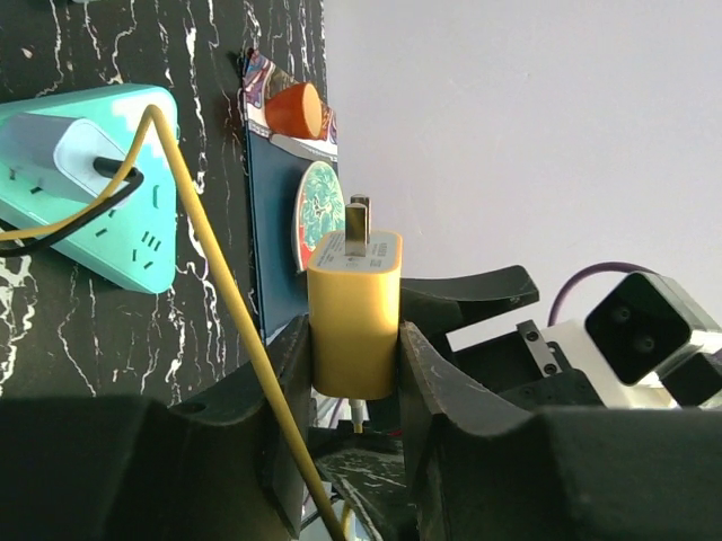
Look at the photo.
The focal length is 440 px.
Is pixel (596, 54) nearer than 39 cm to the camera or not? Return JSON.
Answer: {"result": false}
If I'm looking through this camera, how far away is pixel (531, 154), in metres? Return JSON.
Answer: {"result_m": 0.739}
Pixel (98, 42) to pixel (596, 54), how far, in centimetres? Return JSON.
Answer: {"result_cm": 71.6}
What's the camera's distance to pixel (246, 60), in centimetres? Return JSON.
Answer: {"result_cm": 47.2}
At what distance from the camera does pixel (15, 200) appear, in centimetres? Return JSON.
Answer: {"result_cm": 20.7}
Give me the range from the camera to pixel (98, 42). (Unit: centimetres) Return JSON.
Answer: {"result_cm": 29.1}
